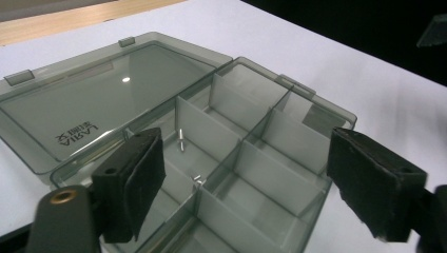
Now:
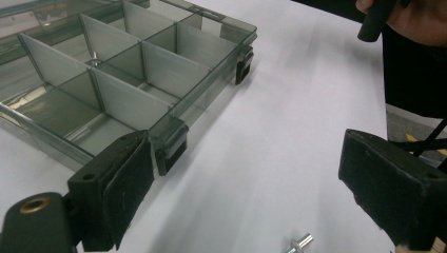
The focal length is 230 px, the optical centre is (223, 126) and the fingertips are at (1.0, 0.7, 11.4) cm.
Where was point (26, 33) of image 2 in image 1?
[130, 126]
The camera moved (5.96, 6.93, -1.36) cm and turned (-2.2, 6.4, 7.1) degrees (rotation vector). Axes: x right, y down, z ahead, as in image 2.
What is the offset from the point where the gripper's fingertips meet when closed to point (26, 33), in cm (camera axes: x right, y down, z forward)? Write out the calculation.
Match in image 1: (130, 126)
Lens distortion: small
Without the rotation = (130, 126) rotated by (2.2, -6.4, -7.1) degrees = (99, 131)
Parallax in y = 131 - 33 = 98 px
Pixels from centre = 131 - 126 = 5 px
Depth = (focal length · move down - pixels from centre · move ahead) / parallax = (230 · 6.93 - 5 · (-1.36)) / 98 = (1593.9 - (-6.8)) / 98 = 1600.7 / 98 = 16.3 cm
Right of the camera ≈ -14.1 cm
Down from the camera ≈ -6.7 cm
Offset = (right, down, depth) - fingertips = (-14.1, -6.7, 16.3) - (1.0, 0.7, 11.4) = (-15.1, -7.4, 4.9) cm
Between the fingers? no
